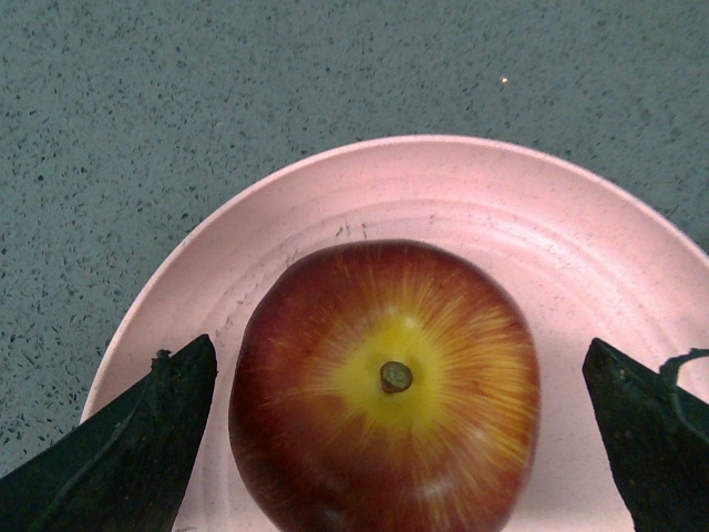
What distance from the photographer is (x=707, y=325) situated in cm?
15.0

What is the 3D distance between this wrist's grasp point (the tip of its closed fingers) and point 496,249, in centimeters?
8.5

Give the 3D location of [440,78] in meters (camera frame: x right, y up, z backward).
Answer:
(0.040, 0.091, -0.206)

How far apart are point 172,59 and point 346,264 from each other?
166mm

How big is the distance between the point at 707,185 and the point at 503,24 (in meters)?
0.120

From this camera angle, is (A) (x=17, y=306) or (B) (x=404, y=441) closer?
(B) (x=404, y=441)

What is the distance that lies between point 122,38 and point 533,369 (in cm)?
23.0

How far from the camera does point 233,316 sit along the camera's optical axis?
15.3 cm

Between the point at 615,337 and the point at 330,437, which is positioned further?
the point at 615,337

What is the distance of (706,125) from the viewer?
0.667ft

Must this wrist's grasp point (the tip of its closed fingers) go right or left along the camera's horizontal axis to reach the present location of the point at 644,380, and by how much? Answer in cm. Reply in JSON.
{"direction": "right", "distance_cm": 4.5}

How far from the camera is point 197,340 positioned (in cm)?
9.3

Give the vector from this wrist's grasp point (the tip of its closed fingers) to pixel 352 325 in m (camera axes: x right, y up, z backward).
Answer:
(-0.011, 0.008, 0.010)

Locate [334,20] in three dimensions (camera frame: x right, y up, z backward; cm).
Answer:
(-1.0, 12.4, -21.5)

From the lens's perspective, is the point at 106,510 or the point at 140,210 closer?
the point at 106,510

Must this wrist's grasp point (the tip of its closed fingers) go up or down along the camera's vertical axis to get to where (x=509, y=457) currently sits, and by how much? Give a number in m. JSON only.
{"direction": "down", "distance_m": 0.017}

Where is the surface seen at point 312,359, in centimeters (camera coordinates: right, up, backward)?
(-0.8, -1.8, -9.0)

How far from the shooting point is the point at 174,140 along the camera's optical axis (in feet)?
0.626

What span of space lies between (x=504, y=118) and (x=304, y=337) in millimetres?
158

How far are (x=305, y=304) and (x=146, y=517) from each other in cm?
4.8

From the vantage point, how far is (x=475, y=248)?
16.9cm

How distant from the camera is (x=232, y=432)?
95 mm

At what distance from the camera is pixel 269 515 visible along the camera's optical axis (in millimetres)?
89

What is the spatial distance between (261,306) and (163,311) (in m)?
0.058

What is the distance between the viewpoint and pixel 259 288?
0.510 ft

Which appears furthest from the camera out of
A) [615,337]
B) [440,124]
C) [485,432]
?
[440,124]

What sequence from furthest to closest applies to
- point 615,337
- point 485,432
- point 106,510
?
point 615,337 → point 485,432 → point 106,510
